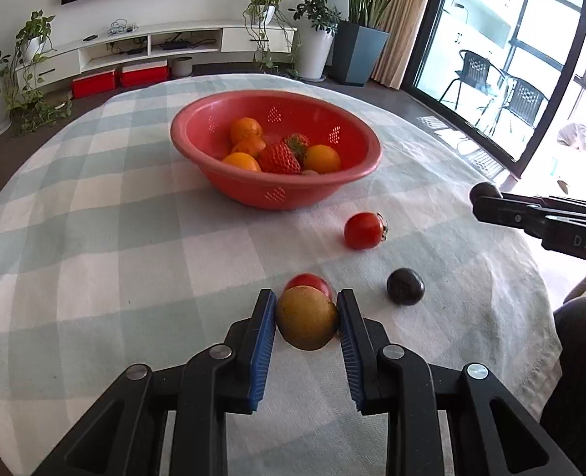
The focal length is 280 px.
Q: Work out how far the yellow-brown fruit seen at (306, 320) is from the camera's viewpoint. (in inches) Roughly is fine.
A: approx. 4 in
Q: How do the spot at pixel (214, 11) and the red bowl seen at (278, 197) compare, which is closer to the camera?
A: the red bowl seen at (278, 197)
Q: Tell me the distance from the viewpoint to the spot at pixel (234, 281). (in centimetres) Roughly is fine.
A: approx. 20 cm
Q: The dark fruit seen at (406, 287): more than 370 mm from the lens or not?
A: no
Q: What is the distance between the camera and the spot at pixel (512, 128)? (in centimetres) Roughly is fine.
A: approx. 175 cm
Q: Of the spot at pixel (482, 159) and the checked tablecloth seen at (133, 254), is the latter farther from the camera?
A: no
